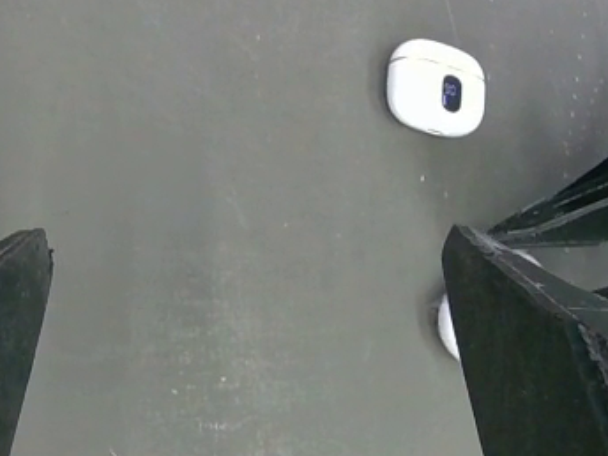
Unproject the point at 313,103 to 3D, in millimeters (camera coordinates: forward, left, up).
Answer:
(326, -4, 59)

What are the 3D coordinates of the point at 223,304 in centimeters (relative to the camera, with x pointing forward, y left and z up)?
(29.3, 3.4, -3.2)

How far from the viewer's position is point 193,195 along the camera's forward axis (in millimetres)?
291

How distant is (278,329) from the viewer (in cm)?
30.5

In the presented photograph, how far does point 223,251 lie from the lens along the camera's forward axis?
0.296 metres

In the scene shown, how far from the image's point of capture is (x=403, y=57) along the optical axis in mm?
335

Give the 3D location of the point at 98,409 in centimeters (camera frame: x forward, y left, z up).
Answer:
(26.3, 7.8, -6.9)

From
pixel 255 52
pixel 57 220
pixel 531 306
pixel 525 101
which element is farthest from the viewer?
pixel 525 101

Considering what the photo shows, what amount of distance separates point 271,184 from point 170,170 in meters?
0.048

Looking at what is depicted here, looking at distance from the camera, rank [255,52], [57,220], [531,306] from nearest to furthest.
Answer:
1. [531,306]
2. [57,220]
3. [255,52]

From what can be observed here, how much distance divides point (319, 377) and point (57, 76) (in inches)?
6.70

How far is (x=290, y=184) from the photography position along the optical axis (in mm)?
315

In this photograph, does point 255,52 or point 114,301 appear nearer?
point 114,301

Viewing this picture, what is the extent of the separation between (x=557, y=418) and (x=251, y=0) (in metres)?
0.259

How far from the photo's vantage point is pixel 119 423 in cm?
26.7

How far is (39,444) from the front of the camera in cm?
25.2

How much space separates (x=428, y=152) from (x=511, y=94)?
0.237ft

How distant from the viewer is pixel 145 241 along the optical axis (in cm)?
27.9

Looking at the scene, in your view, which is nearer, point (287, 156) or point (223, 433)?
point (223, 433)

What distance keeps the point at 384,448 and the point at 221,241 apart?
120mm

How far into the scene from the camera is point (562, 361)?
98 millimetres

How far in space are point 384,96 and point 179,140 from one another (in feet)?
0.371

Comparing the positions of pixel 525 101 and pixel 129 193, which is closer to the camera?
pixel 129 193
